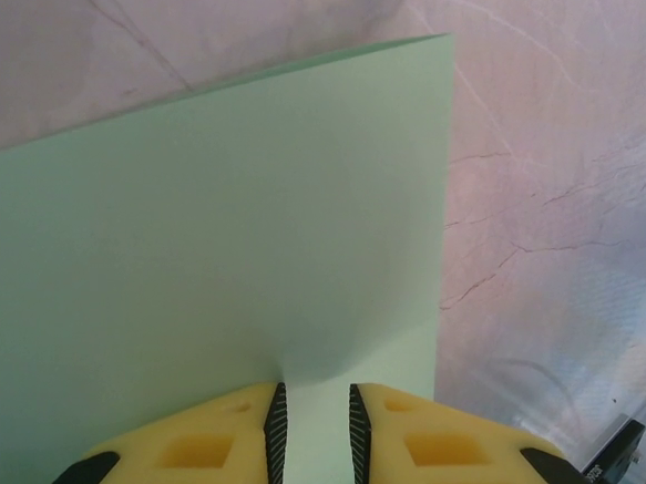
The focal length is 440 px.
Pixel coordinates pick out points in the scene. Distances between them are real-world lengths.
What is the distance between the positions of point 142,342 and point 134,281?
0.011 meters

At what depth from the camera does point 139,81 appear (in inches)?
2.19

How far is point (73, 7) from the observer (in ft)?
0.160

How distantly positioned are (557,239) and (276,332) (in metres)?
0.114

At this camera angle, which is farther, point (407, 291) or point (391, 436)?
point (407, 291)

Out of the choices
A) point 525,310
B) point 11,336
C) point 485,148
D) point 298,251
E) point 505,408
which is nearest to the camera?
point 11,336

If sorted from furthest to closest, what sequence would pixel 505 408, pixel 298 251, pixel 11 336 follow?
pixel 505 408 > pixel 298 251 > pixel 11 336

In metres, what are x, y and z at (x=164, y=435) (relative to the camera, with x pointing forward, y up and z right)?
(0.067, -0.030, -0.025)

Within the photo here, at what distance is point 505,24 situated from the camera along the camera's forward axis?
9.5 cm

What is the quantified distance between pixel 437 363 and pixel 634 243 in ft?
0.458

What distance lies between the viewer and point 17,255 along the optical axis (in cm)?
5.4

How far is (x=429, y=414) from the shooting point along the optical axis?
0.073 m

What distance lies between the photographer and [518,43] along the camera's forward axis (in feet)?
0.329

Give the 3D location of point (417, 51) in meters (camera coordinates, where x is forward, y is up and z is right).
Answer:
(0.082, 0.036, 0.018)

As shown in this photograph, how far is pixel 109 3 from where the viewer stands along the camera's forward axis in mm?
51

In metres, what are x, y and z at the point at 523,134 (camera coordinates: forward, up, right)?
(0.116, 0.028, 0.053)

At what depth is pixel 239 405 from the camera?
7.8 cm

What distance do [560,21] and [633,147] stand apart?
3.28 inches

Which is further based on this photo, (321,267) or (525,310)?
(525,310)

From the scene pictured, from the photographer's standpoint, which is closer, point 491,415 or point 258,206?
point 258,206

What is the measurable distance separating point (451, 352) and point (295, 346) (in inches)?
2.55

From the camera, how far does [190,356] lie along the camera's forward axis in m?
0.077
